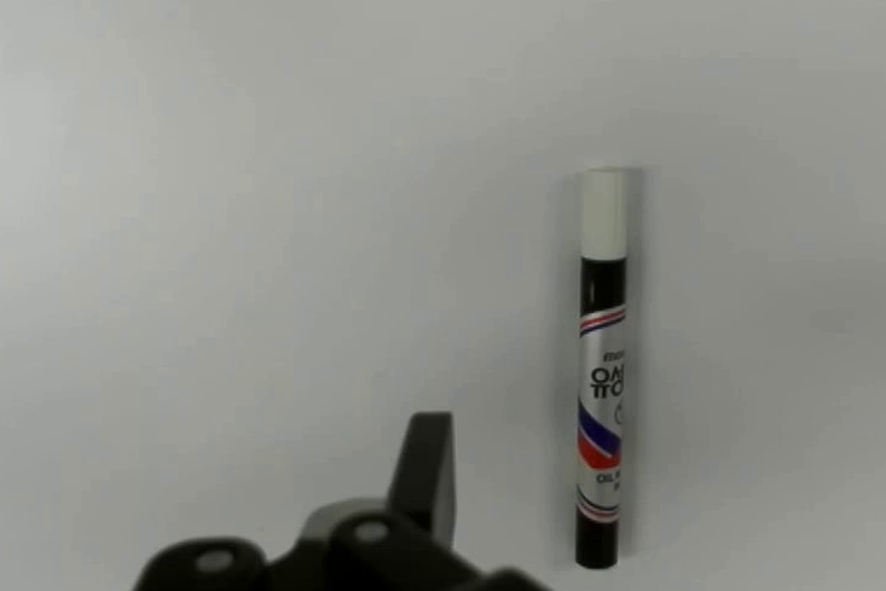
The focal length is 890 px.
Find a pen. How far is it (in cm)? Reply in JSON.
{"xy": [603, 387], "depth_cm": 30.3}
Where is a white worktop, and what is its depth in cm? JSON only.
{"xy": [115, 266], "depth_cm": 30.8}
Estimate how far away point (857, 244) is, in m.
0.297
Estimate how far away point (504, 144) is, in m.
0.291
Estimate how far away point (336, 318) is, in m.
0.312
